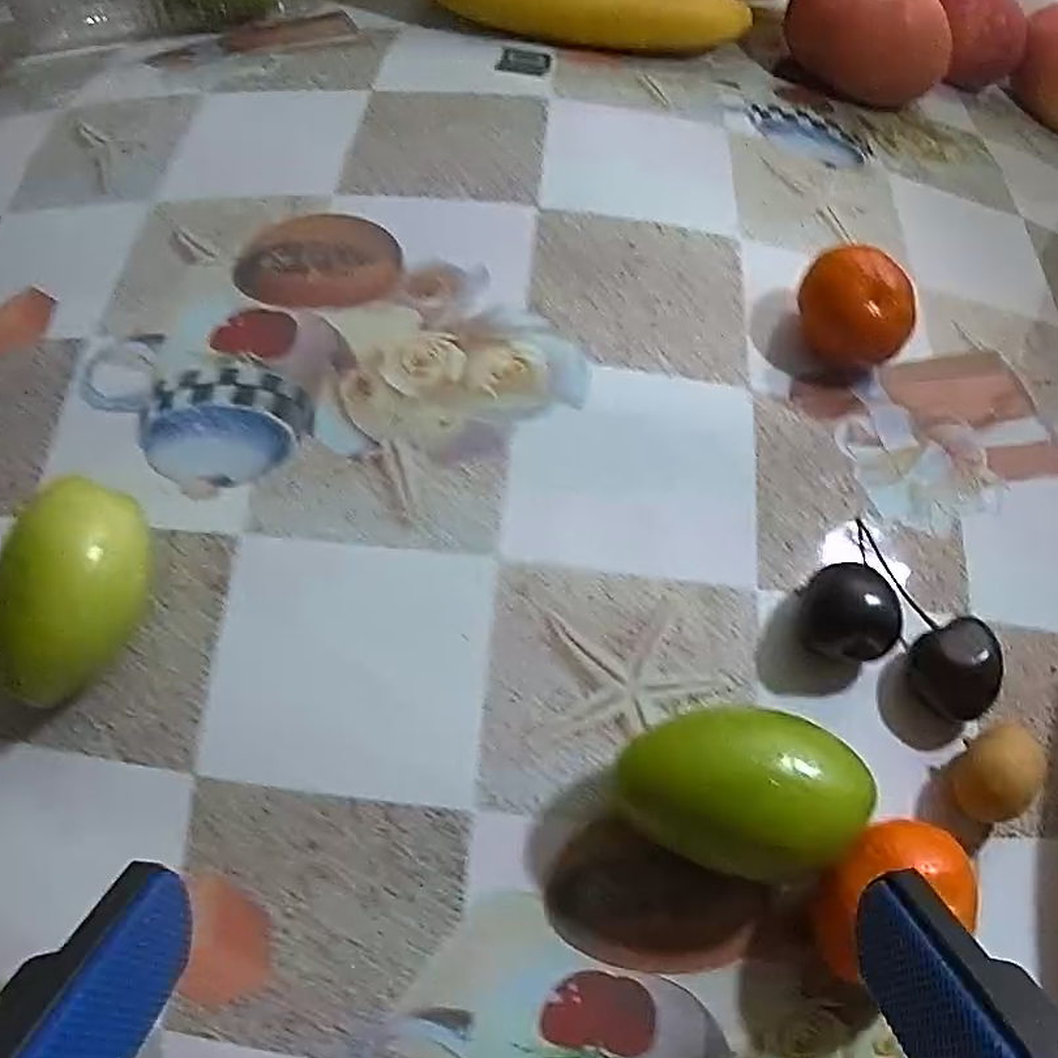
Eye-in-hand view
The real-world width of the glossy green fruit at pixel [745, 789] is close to 35 mm.
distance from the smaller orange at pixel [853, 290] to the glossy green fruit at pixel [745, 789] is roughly 145 mm
